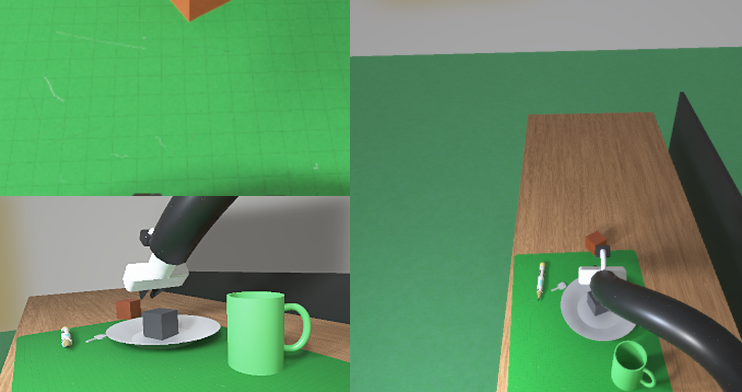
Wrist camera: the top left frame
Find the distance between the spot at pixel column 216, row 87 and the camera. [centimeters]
The spot at pixel column 216, row 87 lies at roughly 23.7 cm from the camera.
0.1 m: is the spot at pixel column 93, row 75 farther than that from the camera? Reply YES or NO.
YES.
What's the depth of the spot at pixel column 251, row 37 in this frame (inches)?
Seen from the camera, the spot at pixel column 251, row 37 lies at a depth of 9.8 in.
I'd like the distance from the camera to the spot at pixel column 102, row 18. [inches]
The camera is separated from the spot at pixel column 102, row 18 by 10.1 in.
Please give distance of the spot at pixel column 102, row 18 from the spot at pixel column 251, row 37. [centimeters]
A straight line from the spot at pixel column 102, row 18 to the spot at pixel column 251, row 37 would be 6.0 cm long.
